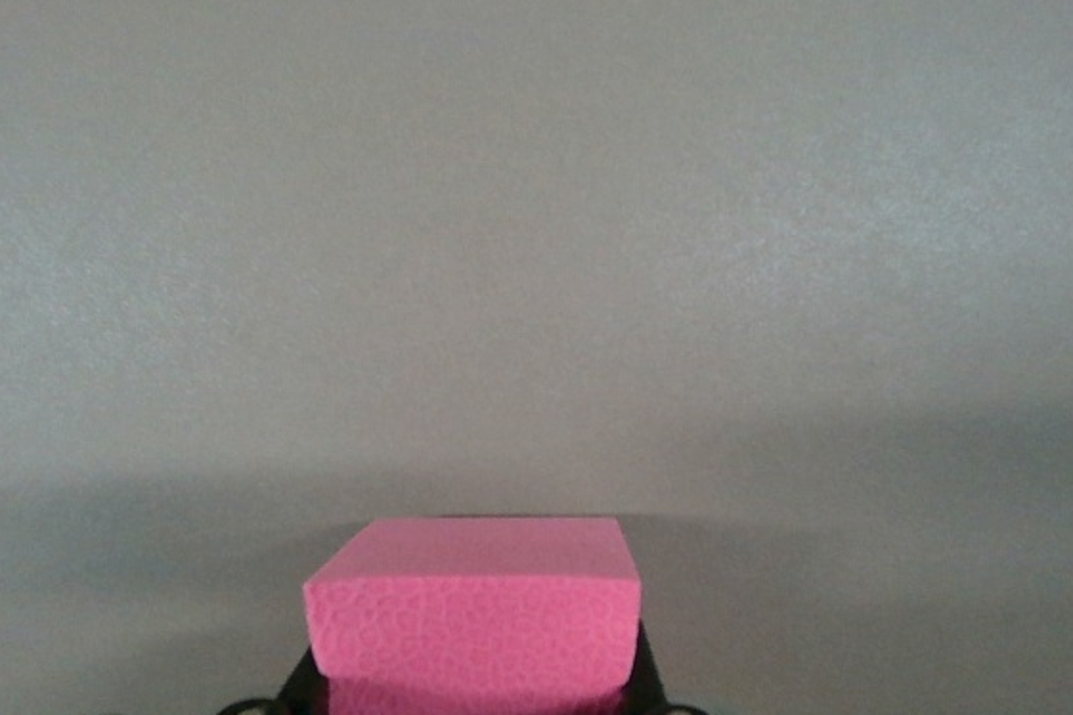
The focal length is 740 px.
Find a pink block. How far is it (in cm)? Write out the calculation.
Position in the image: (473, 641)
Edges: (331, 682), (622, 682)
Size in the image = 622 − 331 = 291 px
Physical size ≈ 5.2 cm
Depth = focal length × physical size ÷ size in the image = 740 × 5.2 ÷ 291 = 13.2 cm
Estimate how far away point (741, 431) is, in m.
0.19
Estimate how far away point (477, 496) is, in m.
0.20
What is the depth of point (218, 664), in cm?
20.1
